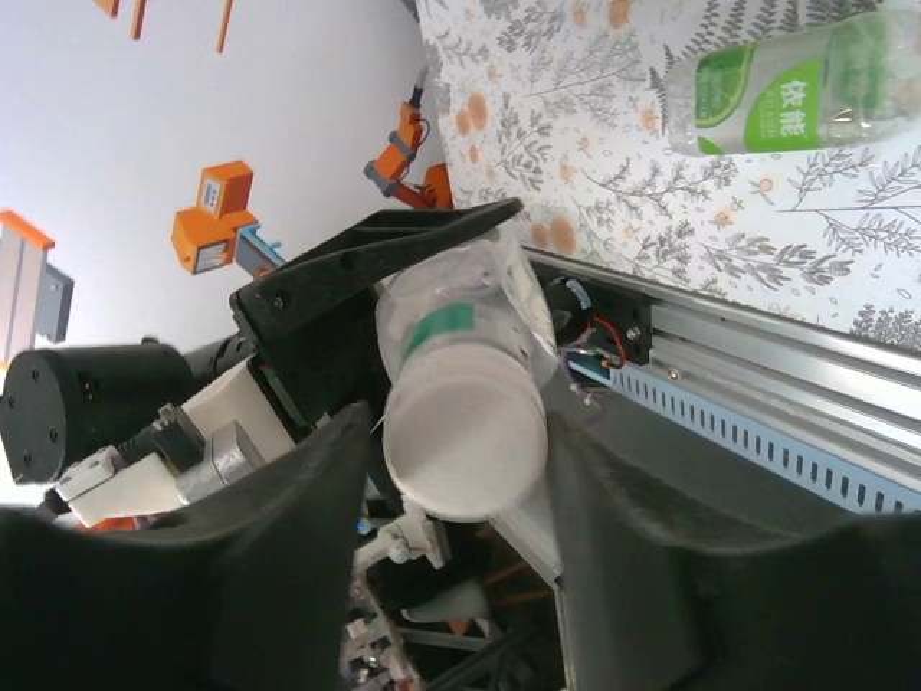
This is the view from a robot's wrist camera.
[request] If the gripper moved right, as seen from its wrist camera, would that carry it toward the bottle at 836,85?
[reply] Yes
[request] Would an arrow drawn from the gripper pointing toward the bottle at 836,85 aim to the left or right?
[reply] Right
